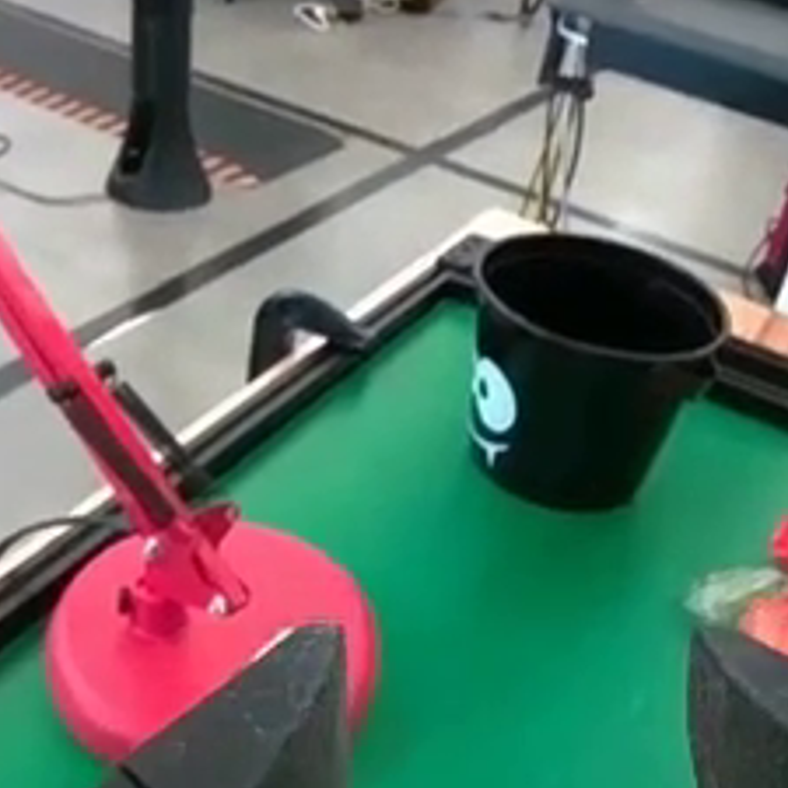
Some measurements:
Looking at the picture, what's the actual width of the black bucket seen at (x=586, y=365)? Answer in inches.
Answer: Somewhere near 5.0 in.
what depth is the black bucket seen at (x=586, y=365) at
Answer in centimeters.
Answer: I'd estimate 59.0 cm.
